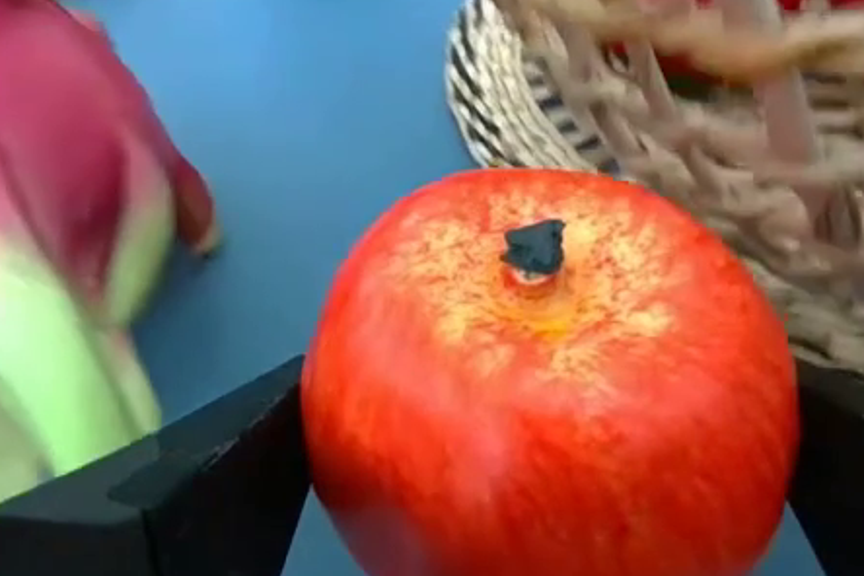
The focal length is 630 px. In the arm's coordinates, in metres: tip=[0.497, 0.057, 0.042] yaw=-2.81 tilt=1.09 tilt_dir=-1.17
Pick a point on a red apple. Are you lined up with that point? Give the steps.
Red apple: pixel (553, 384)
Spot straight below the gripper: (536, 376)
Offset right in the image ~ 0.003 m
Offset up in the image ~ -0.019 m
Image right, in the arm's axes = (cos(yaw), sin(yaw)) = (cos(-2.81), sin(-2.81)) = (-0.946, -0.326)
Image up, in the arm's axes = (-sin(yaw), cos(yaw)) = (0.326, -0.946)
Move = offset right * image right + offset up * image up = 0.003 * (-0.946, -0.326) + (-0.019) * (0.326, -0.946) = (-0.009, 0.017) m
Target = tip + move = (0.497, 0.057) + (-0.009, 0.017) = (0.488, 0.074) m
Length of the move = sqrt((-0.009)**2 + 0.017**2) = 0.019 m
Lined up (within 0.02 m)? 0.019 < 0.02, so yes
